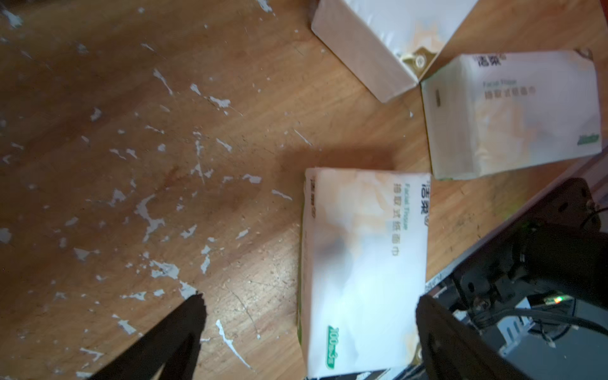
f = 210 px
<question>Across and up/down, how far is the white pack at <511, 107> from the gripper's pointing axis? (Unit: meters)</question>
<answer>Right 0.165 meters and up 0.062 meters</answer>
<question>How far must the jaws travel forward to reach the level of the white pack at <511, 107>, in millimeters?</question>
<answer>117 millimeters</answer>
